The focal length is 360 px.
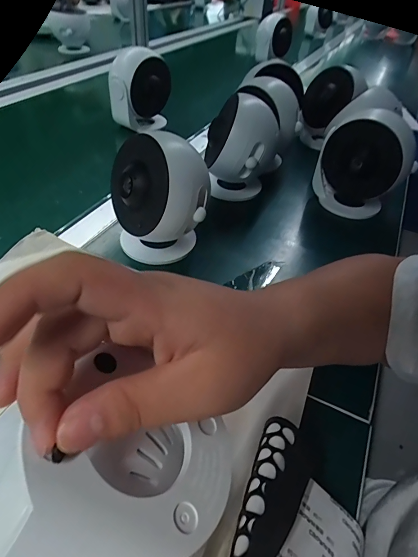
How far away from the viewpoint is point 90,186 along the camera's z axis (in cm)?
52.6

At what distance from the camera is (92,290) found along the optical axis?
0.115 m

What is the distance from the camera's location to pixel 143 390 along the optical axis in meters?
0.127

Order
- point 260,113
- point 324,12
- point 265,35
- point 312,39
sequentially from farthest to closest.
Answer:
point 312,39
point 324,12
point 265,35
point 260,113

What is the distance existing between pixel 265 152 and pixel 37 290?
1.436ft

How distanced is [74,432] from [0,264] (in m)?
0.334

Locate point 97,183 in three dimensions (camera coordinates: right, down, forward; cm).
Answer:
(-16.4, -14.0, 52.7)

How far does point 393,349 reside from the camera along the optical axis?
25.3 centimetres

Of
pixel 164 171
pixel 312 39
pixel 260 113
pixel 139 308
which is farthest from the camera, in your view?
pixel 312 39

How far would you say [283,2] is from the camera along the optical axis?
2250 millimetres

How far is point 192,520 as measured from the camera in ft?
0.457

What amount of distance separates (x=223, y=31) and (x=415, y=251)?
1.759 meters

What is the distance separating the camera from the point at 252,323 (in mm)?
145

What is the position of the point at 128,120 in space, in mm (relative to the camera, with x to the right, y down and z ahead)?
(-152, -299, 676)

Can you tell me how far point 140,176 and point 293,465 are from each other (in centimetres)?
28.9

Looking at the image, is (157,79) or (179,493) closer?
(179,493)

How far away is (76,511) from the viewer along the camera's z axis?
0.397 feet

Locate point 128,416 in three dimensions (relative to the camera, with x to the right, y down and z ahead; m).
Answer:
(-0.028, 0.049, 0.124)

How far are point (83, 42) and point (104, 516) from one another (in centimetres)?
132.4

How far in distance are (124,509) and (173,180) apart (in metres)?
0.282

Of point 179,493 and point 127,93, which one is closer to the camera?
point 179,493

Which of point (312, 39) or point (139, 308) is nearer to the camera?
point (139, 308)

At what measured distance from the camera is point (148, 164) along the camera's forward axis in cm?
36.3
